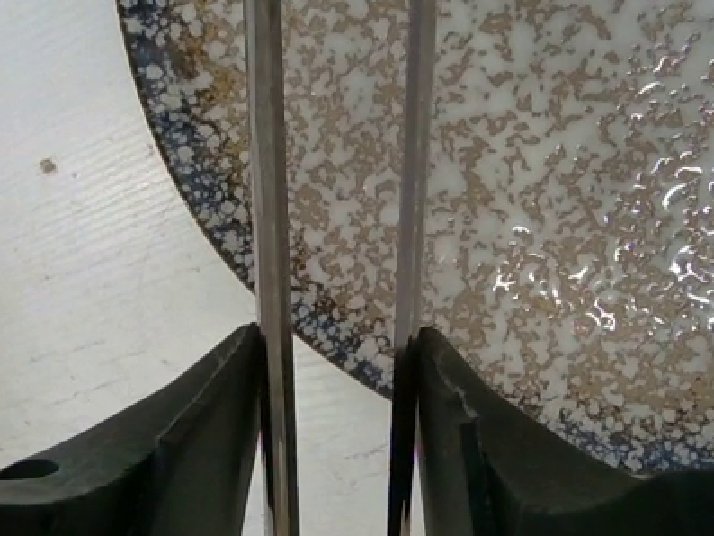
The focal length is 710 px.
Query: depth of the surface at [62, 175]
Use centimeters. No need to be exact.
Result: 25 centimeters
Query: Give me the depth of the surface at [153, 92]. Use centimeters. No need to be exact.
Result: 20 centimeters
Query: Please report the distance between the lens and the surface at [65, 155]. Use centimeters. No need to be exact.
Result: 24 centimeters
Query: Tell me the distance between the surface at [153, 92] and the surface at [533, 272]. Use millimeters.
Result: 119 millimeters
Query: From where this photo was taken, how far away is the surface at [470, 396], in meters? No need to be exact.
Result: 0.10 meters
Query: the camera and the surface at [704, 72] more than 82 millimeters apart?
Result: Yes
